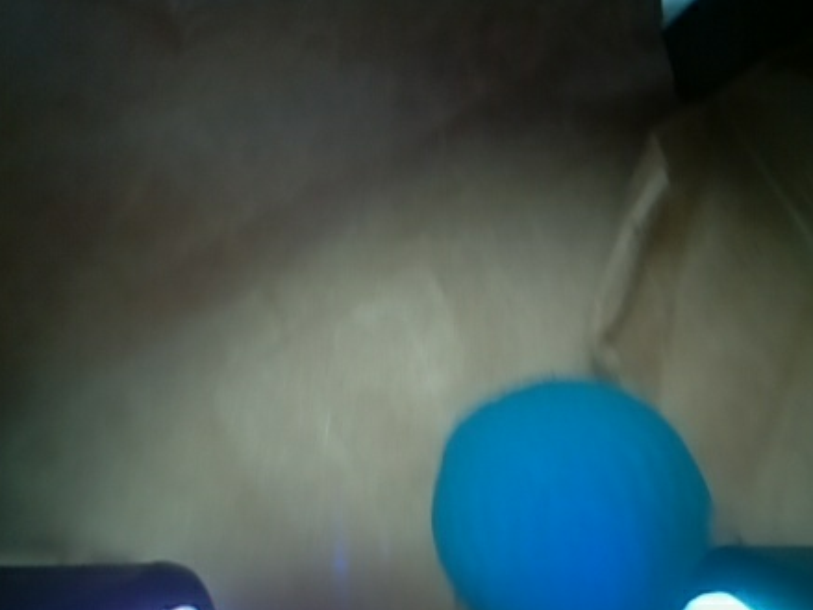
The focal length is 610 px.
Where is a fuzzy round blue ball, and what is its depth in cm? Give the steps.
Location: (571, 518)
Edges: (456, 431), (663, 590)
Span in pixels = sqrt((663 - 456)^2 + (590 - 431)^2) = 261 px
Real span ≈ 3.6 cm
Depth = focal length * real span / span in pixels = 610 * 3.6 / 261 = 8.4 cm
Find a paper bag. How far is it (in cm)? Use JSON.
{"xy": [795, 308], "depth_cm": 11.3}
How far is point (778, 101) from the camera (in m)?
0.11
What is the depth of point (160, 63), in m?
0.09
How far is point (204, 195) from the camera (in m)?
0.11
